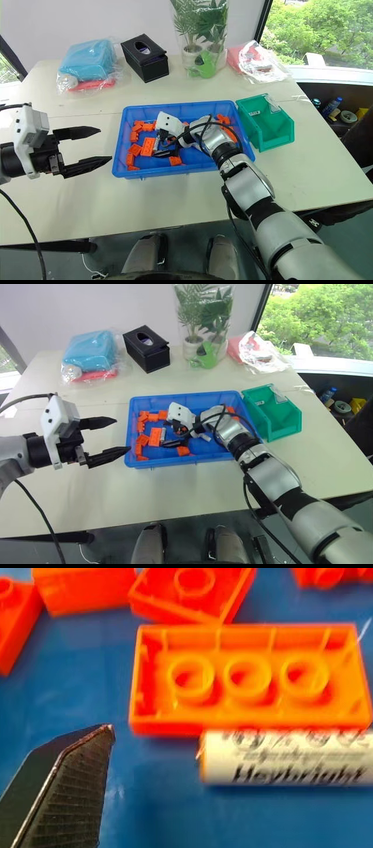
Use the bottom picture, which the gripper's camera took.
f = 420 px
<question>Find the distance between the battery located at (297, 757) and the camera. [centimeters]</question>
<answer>About 11.0 centimeters.</answer>
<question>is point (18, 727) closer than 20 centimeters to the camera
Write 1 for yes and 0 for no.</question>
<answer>1</answer>
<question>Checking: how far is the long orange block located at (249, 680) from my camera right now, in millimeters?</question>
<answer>About 123 millimeters.</answer>
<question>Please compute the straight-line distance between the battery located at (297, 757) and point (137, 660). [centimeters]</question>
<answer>About 5.2 centimeters.</answer>
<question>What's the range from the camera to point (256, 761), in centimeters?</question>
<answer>About 11.1 centimeters.</answer>
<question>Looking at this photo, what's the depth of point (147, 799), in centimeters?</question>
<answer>About 11.9 centimeters.</answer>
